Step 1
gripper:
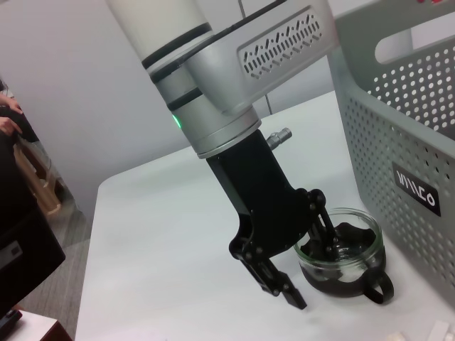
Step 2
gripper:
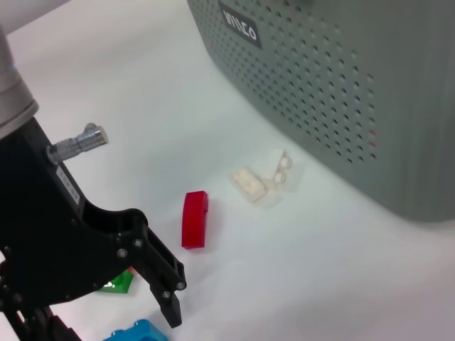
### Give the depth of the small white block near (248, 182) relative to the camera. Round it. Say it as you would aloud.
thirty-four centimetres

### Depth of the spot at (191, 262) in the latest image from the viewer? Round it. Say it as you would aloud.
thirty-two centimetres

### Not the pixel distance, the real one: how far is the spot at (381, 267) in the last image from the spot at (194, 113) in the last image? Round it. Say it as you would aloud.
twenty-three centimetres

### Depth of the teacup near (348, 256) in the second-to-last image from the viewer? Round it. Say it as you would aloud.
thirty-seven centimetres

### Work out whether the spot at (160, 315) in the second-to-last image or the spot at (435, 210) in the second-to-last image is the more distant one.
the spot at (160, 315) in the second-to-last image

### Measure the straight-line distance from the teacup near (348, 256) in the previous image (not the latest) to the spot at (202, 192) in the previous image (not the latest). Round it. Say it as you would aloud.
twenty-seven centimetres

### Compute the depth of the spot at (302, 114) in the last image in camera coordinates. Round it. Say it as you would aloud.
thirty centimetres

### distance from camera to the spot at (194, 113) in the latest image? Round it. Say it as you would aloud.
forty-two centimetres

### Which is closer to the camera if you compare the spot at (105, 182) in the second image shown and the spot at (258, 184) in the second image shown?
the spot at (258, 184) in the second image shown

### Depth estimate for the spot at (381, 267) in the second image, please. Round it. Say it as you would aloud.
twenty-eight centimetres

